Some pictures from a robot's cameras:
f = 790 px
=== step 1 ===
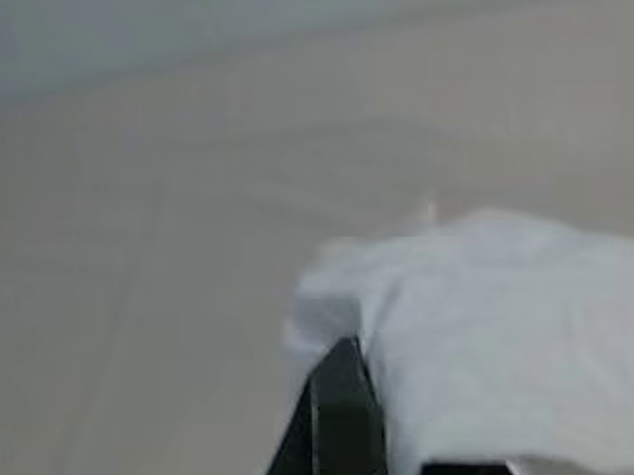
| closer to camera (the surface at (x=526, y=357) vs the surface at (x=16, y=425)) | the surface at (x=526, y=357) |
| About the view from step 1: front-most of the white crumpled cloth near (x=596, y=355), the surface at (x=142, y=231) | the white crumpled cloth near (x=596, y=355) |
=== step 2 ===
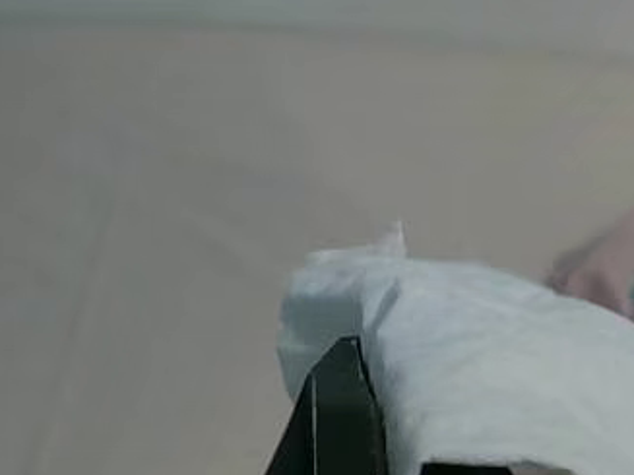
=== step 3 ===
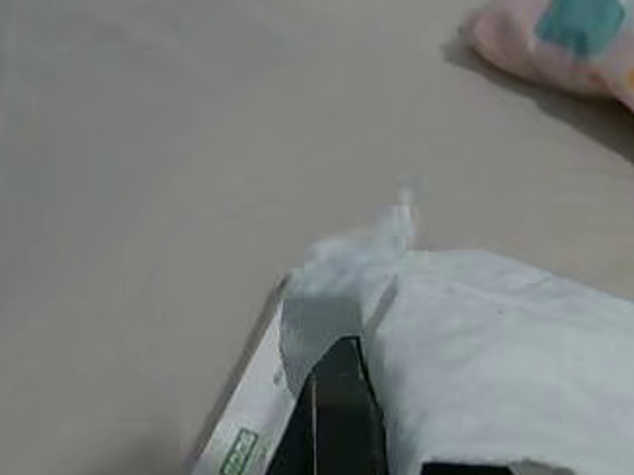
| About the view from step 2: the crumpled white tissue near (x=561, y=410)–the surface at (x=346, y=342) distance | 0.029 metres |
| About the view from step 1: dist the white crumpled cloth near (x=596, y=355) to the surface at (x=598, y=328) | 0.006 metres |
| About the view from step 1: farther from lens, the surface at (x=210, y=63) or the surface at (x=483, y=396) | the surface at (x=210, y=63) |
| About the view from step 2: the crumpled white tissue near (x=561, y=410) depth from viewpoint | 0.083 metres |
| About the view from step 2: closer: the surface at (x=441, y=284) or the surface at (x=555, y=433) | the surface at (x=555, y=433) |
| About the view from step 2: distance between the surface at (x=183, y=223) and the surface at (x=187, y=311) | 0.098 metres |
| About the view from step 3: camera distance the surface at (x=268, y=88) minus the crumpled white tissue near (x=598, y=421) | 0.459 metres |
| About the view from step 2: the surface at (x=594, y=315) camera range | 0.111 metres |
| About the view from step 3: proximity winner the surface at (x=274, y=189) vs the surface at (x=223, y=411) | the surface at (x=223, y=411) |
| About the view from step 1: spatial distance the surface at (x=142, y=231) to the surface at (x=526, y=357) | 0.480 metres |
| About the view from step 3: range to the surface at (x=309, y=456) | 0.076 metres |
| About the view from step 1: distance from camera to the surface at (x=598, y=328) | 0.092 metres |
